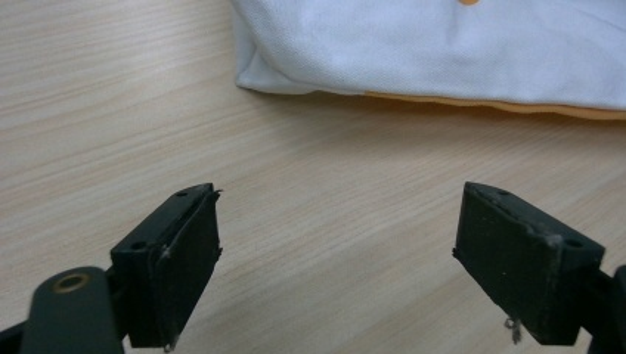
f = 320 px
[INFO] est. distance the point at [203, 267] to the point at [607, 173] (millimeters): 213
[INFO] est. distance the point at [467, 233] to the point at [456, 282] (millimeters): 59
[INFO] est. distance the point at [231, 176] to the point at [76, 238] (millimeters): 71
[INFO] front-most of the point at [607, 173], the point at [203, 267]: point at [203, 267]
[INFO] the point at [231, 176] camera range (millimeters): 157
